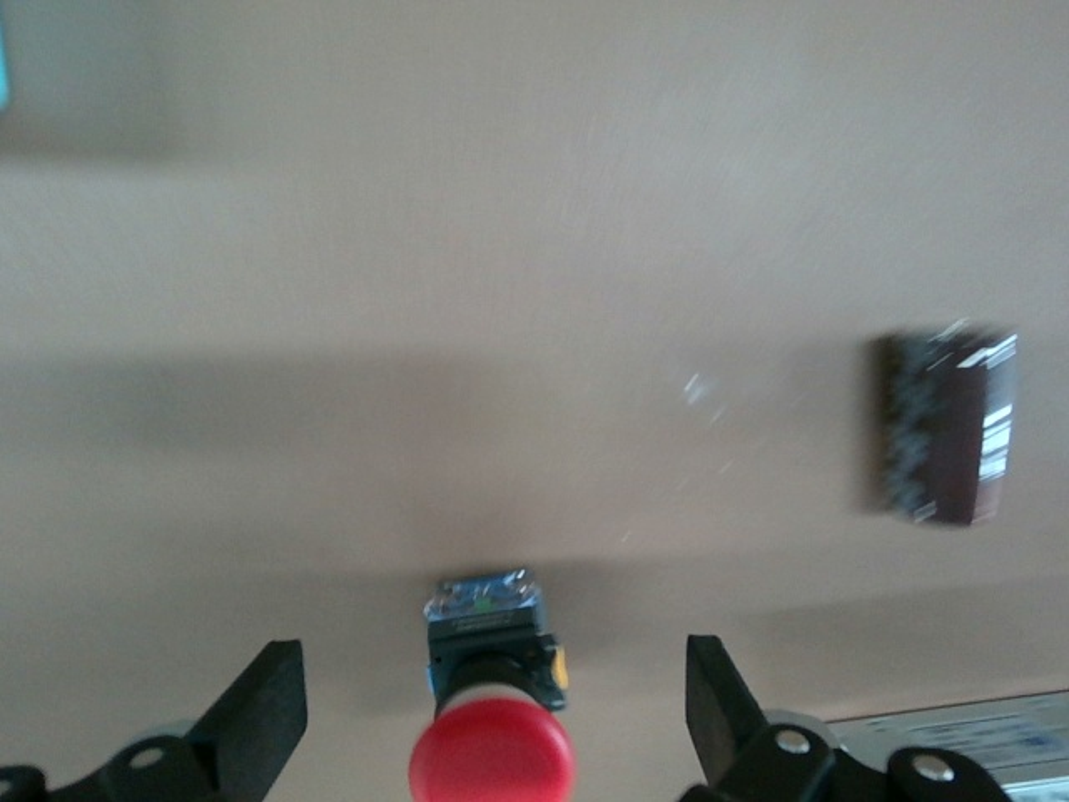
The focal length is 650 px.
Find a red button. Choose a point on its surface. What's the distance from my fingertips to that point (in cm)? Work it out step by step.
Where the fingertips would meet: at (499, 653), depth ≈ 16.4 cm
Red button: at (493, 736), depth ≈ 14.0 cm
Forward = object depth - fingertip depth = 14.0 - 16.4 = -2.4 cm
Right of the fingertips ≈ 0.0 cm
Down from the fingertips ≈ 0.9 cm
Straight-line distance = sqrt(forward^2 + right^2 + down^2) = sqrt((-2.4)^2 + 0.0^2 + 0.9^2) = 2.6 cm
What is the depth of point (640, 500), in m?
0.215
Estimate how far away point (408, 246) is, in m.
0.193
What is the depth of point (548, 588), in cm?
21.8
